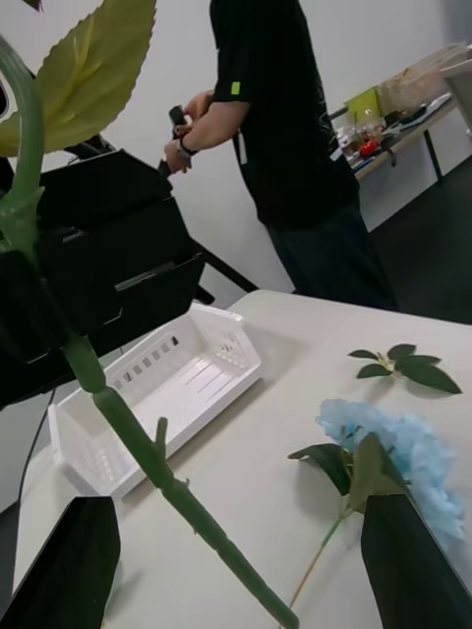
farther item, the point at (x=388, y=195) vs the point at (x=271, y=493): the point at (x=388, y=195)
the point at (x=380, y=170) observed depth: 279 centimeters
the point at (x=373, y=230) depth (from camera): 290 centimeters
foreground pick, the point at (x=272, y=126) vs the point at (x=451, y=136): the point at (x=272, y=126)
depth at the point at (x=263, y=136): 100 centimeters
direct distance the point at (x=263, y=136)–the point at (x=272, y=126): 4 centimeters
